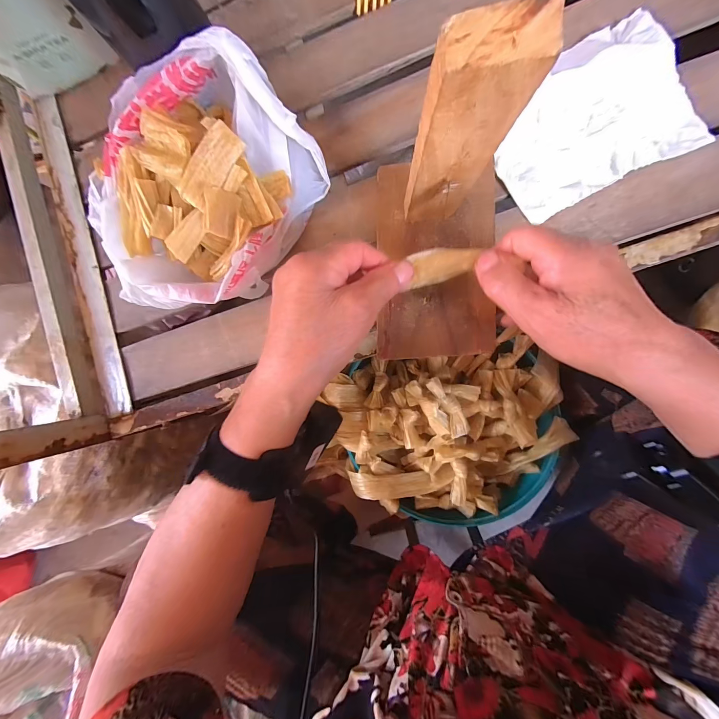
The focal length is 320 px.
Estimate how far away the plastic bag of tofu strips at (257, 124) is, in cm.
27.6
